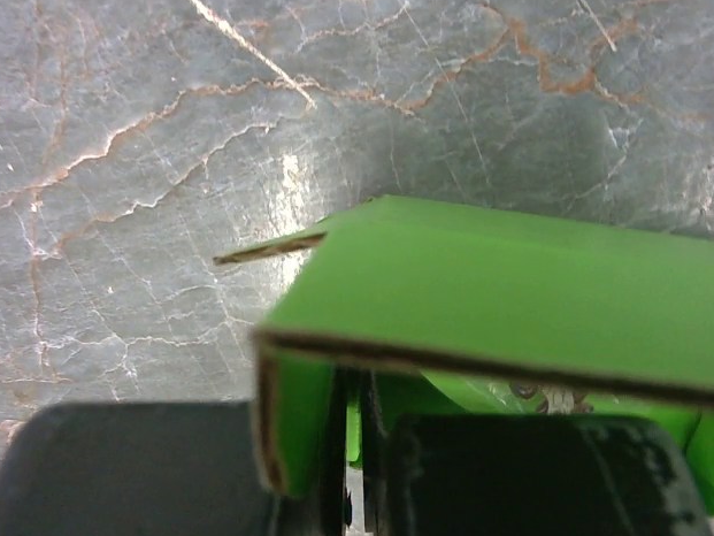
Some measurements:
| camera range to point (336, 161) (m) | 0.142 |
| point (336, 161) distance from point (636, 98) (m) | 0.091 |
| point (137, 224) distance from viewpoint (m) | 0.152 |
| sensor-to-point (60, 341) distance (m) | 0.166 |
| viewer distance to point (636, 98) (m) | 0.131 |
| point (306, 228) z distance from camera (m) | 0.148 |
